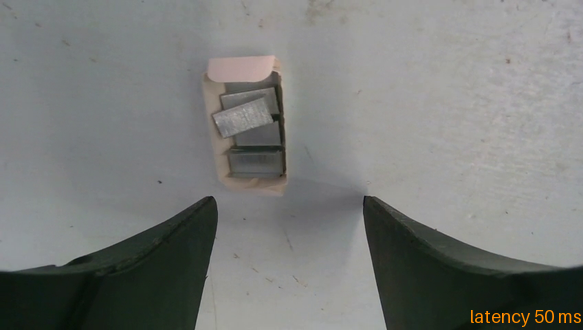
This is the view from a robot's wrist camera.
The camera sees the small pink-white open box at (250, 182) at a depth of 0.148 m.
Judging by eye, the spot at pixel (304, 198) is 0.161 m from the camera.
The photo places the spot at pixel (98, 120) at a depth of 0.163 m.
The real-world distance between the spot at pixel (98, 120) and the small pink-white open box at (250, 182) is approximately 0.095 m.
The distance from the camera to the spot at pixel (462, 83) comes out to 0.123 m.
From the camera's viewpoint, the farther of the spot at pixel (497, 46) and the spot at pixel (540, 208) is the spot at pixel (540, 208).
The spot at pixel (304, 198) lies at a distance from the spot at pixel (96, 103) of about 0.124 m.
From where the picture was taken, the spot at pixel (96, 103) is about 0.159 m away.
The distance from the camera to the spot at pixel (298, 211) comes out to 0.165 m.
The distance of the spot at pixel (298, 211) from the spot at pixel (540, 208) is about 0.118 m.
